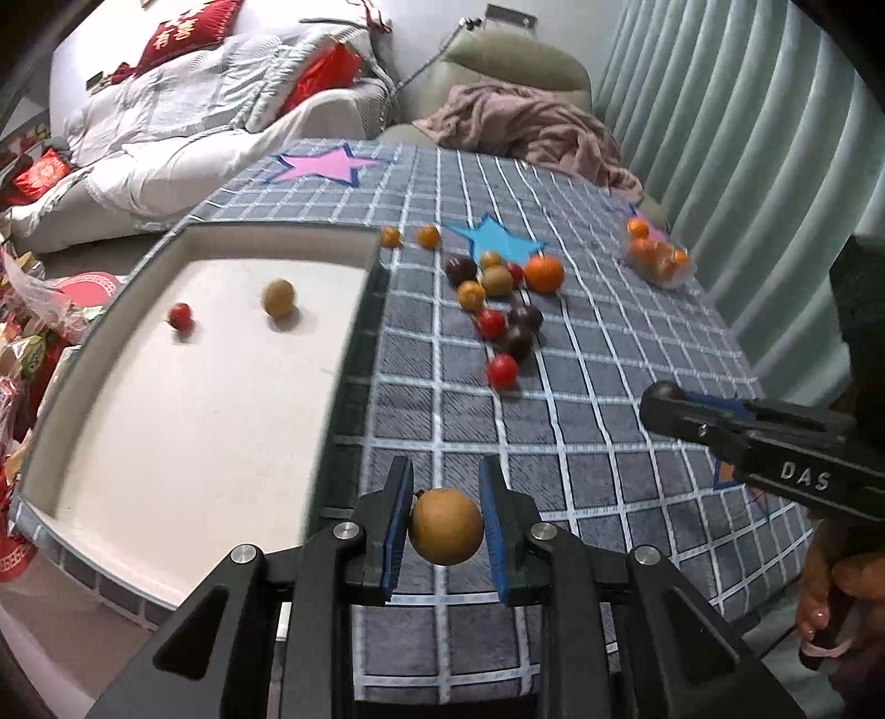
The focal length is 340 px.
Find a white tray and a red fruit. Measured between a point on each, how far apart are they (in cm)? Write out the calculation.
White tray: pixel (173, 453), depth ≈ 14.8 cm
Red fruit: pixel (502, 370), depth ≈ 21.8 cm
Difference in the image plane ≈ 20.1 cm
Depth difference = 21.8 - 14.8 = 7.0 cm
Straight-line distance = √(difference in the image plane² + depth difference²) = √(20.1² + 7.0²) = 21.3 cm
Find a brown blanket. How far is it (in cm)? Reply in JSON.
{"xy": [499, 118], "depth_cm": 77.9}
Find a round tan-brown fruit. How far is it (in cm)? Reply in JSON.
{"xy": [447, 520], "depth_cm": 9.7}
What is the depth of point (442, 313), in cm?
26.4
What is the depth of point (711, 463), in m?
0.220
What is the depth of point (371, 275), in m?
0.258
